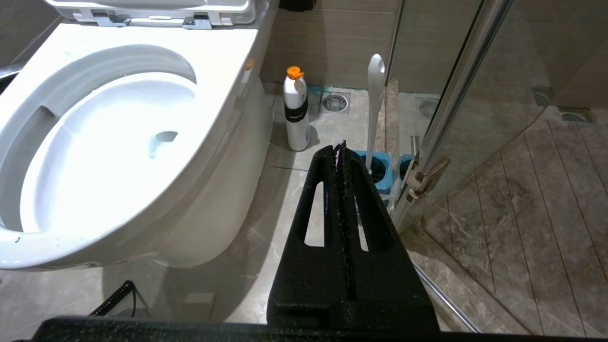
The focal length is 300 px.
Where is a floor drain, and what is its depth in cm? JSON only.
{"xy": [334, 102], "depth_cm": 103.2}
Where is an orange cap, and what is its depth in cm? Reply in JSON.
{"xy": [294, 72], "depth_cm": 70.7}
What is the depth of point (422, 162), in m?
0.44
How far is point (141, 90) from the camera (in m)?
0.63
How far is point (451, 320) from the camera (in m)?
0.63
